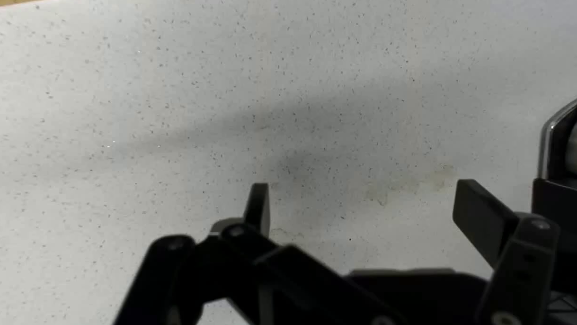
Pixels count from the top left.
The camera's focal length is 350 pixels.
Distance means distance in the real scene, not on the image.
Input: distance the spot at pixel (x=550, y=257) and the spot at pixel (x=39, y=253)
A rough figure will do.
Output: 42 centimetres.
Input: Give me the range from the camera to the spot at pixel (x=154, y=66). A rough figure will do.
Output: 33 centimetres.
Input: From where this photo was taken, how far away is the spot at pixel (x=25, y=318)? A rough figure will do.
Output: 37 centimetres.
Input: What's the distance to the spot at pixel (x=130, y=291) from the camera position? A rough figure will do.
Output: 9 centimetres.
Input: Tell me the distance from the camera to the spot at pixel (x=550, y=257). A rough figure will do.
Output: 9 centimetres.
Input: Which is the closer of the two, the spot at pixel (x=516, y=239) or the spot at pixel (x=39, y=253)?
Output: The spot at pixel (x=516, y=239).
